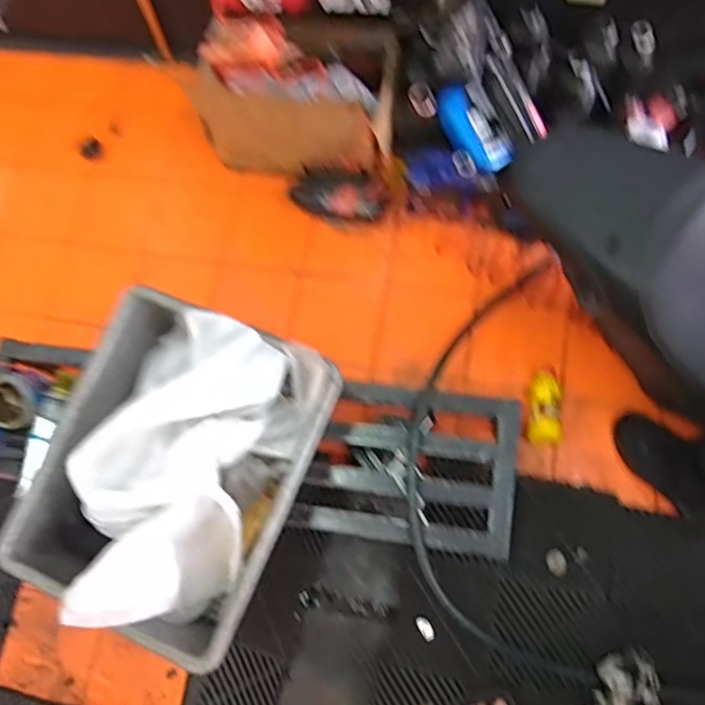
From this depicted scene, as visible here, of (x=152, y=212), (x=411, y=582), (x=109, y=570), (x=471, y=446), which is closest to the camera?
(x=109, y=570)

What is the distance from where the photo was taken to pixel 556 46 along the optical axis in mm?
1278

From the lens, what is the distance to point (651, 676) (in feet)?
3.383

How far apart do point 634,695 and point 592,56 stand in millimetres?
1212

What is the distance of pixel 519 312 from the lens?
51.37 inches

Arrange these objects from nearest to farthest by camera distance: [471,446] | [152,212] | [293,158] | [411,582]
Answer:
[471,446]
[411,582]
[293,158]
[152,212]

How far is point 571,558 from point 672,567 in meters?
0.175

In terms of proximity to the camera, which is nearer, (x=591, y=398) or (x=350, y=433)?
(x=350, y=433)

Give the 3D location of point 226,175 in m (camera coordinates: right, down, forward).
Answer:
(-0.310, -0.432, 1.470)

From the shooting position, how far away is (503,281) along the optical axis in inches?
51.40

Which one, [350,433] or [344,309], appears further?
[344,309]

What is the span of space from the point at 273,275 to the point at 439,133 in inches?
18.71

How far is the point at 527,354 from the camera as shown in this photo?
1.289 m

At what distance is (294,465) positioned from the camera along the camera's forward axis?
0.919 m

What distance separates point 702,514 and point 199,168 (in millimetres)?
1310

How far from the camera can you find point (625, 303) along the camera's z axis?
1.005 metres

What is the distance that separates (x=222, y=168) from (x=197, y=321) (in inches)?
25.11

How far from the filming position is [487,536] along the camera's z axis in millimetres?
1008

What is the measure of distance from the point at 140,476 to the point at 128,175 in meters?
0.859

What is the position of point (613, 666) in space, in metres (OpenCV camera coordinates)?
(0.454, 0.548, 1.051)

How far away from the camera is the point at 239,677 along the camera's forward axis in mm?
1138

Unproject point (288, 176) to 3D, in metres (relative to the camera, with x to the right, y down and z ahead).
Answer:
(-0.152, -0.413, 1.418)

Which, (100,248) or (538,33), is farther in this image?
(100,248)
